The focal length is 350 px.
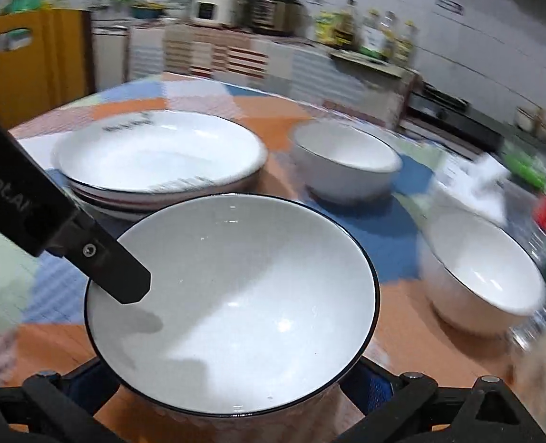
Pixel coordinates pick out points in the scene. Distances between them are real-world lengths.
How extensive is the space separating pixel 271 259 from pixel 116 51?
6.336 ft

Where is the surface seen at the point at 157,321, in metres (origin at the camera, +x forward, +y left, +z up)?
(0.151, 0.052, -0.045)

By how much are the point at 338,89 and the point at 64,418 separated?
55.43 inches

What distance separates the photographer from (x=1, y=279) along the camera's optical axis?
22.1 cm

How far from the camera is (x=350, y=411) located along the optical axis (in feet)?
0.616

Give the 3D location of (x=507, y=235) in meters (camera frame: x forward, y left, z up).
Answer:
(0.277, -0.218, -0.004)

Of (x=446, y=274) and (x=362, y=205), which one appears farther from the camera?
(x=362, y=205)

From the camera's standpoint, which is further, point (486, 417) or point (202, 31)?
point (202, 31)

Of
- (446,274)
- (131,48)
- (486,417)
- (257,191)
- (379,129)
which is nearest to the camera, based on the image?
(486,417)

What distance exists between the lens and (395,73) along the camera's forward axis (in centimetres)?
120.9

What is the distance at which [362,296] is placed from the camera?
14.1 centimetres

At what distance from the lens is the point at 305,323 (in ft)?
0.518

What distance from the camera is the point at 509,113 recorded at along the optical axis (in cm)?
136.1

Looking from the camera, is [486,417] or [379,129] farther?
[379,129]

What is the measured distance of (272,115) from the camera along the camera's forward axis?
581 millimetres

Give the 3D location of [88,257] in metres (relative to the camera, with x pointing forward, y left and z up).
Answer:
(0.112, 0.064, -0.011)

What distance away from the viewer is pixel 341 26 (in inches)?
58.09

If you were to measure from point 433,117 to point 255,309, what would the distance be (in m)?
1.330

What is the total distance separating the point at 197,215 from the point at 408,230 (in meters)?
0.261

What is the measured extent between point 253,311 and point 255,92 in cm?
60.3

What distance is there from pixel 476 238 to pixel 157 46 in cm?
169.4

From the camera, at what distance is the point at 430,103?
125.7 cm

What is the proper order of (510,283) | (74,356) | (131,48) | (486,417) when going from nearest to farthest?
(486,417), (74,356), (510,283), (131,48)
